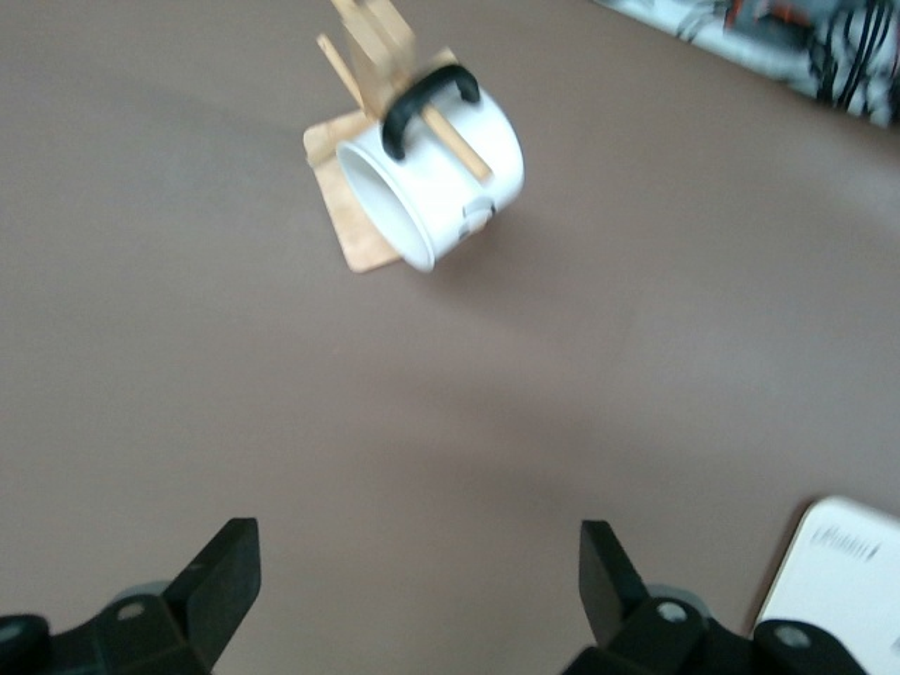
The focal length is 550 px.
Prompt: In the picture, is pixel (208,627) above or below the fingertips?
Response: below

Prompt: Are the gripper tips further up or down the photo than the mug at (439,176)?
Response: down

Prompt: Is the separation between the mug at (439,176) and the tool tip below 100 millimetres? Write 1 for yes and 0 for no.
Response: 0

